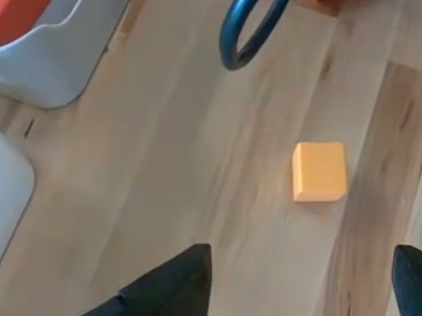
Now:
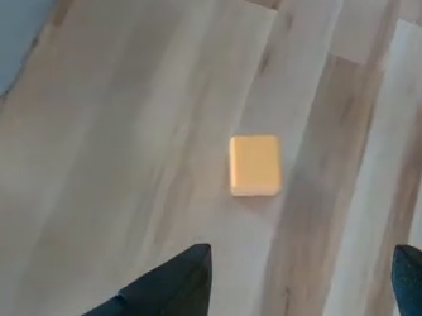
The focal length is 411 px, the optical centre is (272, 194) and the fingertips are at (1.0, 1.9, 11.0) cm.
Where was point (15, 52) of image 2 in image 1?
[88, 59]
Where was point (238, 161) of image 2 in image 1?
[304, 167]
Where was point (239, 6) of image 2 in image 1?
[300, 14]
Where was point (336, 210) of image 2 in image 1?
[397, 217]
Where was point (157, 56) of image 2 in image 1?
[221, 63]
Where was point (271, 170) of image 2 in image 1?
[336, 176]
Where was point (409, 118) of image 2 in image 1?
out of view
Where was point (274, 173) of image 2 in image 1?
[340, 180]
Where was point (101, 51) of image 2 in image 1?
[168, 58]
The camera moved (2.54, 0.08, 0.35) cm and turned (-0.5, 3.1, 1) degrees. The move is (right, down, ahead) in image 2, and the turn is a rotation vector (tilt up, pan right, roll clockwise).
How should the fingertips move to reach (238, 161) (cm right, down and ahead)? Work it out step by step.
In image 1: (304, 167)
Lens distortion: small
Corrected for the turn = (304, 167) rotated by (0.5, -3.1, -1) degrees = (281, 163)
Disparity in x = 281 − 238 = 43 px
Pixels from centre = 281 − 272 = 9 px
Depth = (focal length × move right − pixels from centre × move ahead) ÷ disparity = (411 × 2.54 − 9 × 0.35) ÷ 43 = (1043.94 − 3.15) ÷ 43 = 1040.79 ÷ 43 = 24.2 cm
Right of the camera = (x − centre x) × depth ÷ focal length = (238 − 272) × 24.2 ÷ 411 = -2.0 cm
Down from the camera = (y − centre y) × depth ÷ focal length = (161 − 194) × 24.2 ÷ 411 = -1.9 cm
From the fingertips = (right, down, depth) − fingertips = (-2.0, -1.9, 24.2) − (1.0, 1.9, 11.0) = (-3.0, -3.8, 13.2) cm
Is that point where the fingertips would close? no
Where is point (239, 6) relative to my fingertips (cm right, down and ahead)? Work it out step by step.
In image 1: (300, 14)
Lens distortion: small
Corrected for the turn = (300, 14) rotated by (0.5, -3.1, -1) degrees = (275, 10)
Disparity in x = 275 − 239 = 36 px
Pixels from centre = 275 − 272 = 3 px
Depth = (focal length × move right − pixels from centre × move ahead) ÷ disparity = (411 × 2.54 − 3 × 0.35) ÷ 36 = (1043.94 − 1.05) ÷ 36 = 1042.89 ÷ 36 = 29.0 cm
Right of the camera = (x − centre x) × depth ÷ focal length = (239 − 272) × 29.0 ÷ 411 = -2.3 cm
Down from the camera = (y − centre y) × depth ÷ focal length = (6 − 194) × 29.0 ÷ 411 = -13.3 cm
From the fingertips = (right, down, depth) − fingertips = (-2.3, -13.3, 29.0) − (1.0, 1.9, 11.0) = (-3.3, -15.2, 18.0) cm
Is that point where the fingertips would close? no
